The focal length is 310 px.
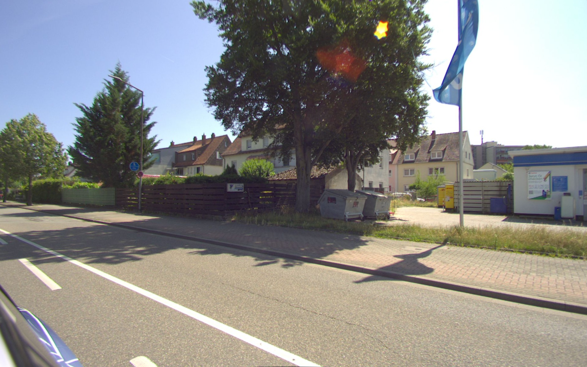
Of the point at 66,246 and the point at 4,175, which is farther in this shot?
the point at 4,175

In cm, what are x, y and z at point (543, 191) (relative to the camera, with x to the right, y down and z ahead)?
(1596, 57, 1913)

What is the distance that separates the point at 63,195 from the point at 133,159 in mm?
14023

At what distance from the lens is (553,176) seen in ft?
62.1

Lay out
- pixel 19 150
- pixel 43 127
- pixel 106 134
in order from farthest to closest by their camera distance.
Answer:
pixel 43 127
pixel 19 150
pixel 106 134

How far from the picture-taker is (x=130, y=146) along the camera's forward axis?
936 inches

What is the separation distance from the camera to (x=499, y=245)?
25.5 feet

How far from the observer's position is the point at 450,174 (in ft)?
160

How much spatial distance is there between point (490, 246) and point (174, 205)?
15.9 meters

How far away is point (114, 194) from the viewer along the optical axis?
79.7 feet

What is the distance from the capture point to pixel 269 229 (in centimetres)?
1168

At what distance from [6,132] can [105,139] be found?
60.1 ft

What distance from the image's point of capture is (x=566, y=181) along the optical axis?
1851 cm

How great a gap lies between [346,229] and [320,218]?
3.38m

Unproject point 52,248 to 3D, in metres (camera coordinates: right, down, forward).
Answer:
(-6.17, 1.68, 7.97)

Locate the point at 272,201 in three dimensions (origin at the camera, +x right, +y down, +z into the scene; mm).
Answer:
(-941, 1052, 17802)

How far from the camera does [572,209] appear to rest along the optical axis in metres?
17.6

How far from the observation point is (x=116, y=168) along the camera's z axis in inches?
895

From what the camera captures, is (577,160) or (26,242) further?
(577,160)

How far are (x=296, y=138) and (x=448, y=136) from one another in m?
45.6

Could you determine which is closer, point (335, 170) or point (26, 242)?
point (26, 242)

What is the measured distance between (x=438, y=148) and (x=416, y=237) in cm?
4765

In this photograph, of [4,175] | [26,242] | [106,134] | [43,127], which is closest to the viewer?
[26,242]
